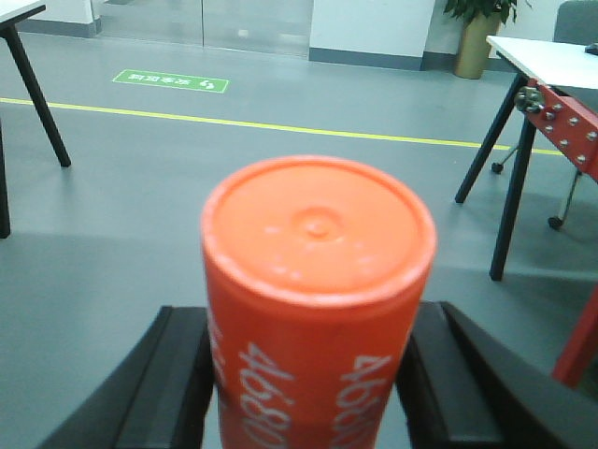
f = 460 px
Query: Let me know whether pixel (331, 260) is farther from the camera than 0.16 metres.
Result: No
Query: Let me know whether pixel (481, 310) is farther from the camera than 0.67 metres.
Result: Yes
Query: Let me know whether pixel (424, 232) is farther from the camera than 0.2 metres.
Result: No
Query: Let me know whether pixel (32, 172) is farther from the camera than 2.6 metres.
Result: No
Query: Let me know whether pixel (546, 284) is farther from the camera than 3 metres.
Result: No
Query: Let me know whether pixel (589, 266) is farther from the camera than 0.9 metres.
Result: Yes
